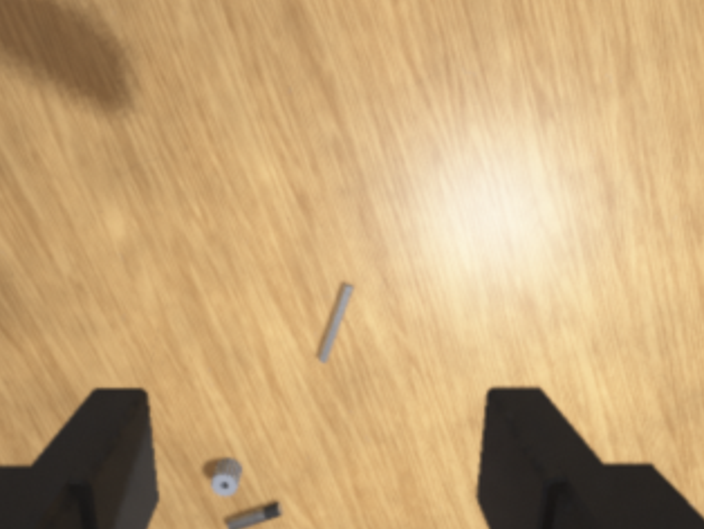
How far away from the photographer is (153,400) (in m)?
0.38

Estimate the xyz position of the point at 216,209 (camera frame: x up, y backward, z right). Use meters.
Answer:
(0.036, -0.342, -0.089)

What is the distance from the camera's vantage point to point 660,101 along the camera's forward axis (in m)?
0.33

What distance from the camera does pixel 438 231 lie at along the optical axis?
1.154 ft

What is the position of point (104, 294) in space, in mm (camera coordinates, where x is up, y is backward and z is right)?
(-21, -356, -172)

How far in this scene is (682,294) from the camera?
1.213ft

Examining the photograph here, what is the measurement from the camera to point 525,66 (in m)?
0.33

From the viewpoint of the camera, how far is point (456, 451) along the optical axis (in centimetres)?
40.0

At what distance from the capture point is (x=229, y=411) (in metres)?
0.38

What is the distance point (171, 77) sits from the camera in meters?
0.32
